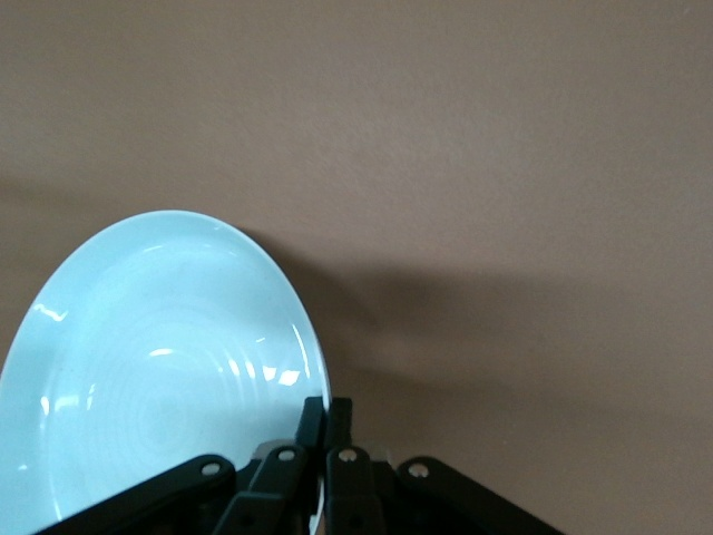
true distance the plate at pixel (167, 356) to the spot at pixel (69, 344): 2.0 inches
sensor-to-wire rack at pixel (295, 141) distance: no wire rack in this image
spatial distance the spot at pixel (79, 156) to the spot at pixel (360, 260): 6.3 inches
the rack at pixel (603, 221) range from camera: not in the image
